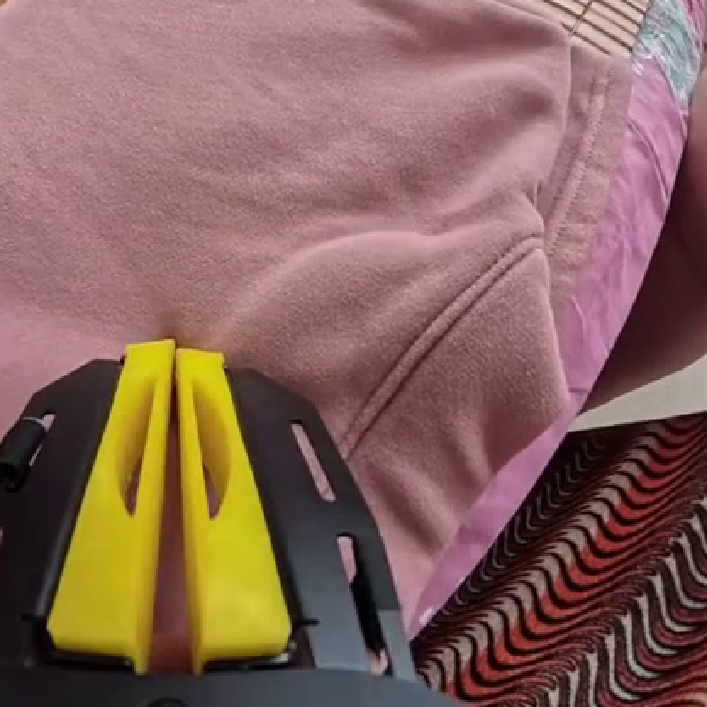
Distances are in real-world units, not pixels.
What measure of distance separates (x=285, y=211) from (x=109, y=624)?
14.3cm

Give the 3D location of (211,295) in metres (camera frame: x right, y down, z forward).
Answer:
(-0.046, -0.019, 0.152)

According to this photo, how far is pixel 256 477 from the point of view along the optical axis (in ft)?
0.282

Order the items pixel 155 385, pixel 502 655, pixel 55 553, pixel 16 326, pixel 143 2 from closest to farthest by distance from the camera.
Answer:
pixel 55 553
pixel 155 385
pixel 16 326
pixel 143 2
pixel 502 655

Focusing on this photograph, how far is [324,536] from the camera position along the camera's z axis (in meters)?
0.079

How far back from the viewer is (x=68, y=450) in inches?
3.00

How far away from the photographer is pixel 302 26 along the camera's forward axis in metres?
0.190

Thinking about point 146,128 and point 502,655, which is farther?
point 502,655

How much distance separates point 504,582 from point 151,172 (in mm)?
360

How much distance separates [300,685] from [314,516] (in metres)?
0.033

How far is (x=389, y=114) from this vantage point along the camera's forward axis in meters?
0.181

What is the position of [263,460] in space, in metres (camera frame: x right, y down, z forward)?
(-0.016, 0.020, 0.089)

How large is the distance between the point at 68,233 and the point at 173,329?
0.184 ft

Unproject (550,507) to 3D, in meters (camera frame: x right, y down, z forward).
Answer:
(0.173, 0.125, 0.392)

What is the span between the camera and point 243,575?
0.069 meters

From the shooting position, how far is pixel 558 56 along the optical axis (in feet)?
0.665

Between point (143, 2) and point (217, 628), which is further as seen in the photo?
point (143, 2)

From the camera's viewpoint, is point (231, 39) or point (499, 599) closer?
point (231, 39)

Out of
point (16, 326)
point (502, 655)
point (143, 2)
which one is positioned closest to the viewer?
point (16, 326)

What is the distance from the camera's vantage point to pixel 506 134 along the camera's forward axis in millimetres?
197

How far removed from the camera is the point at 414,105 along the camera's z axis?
0.185m
